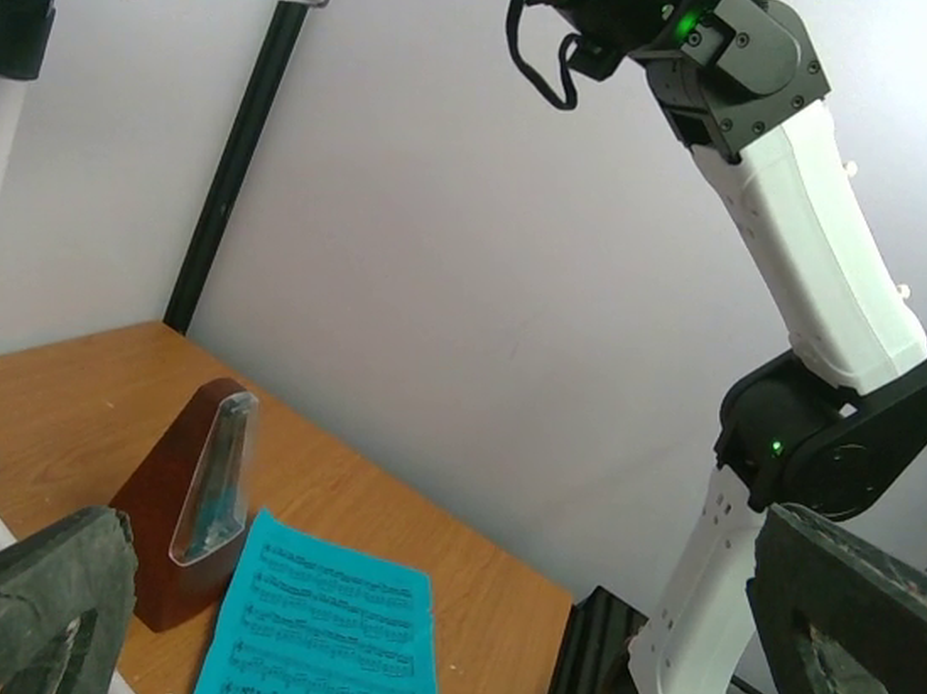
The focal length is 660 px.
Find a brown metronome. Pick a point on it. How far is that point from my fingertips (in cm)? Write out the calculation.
Where the fingertips would meet: at (439, 546), depth ≈ 9.5 cm
Brown metronome: at (183, 500), depth ≈ 51.9 cm
Forward = object depth - fingertip depth = 51.9 - 9.5 = 42.4 cm
Right of the fingertips ≈ -19.6 cm
Down from the fingertips ≈ 12.0 cm
Total distance = sqrt(forward^2 + right^2 + down^2) = sqrt(42.4^2 + (-19.6)^2 + 12.0^2) = 48.2 cm
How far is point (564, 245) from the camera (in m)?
0.81
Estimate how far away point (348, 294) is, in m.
0.93
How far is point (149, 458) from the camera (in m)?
0.53
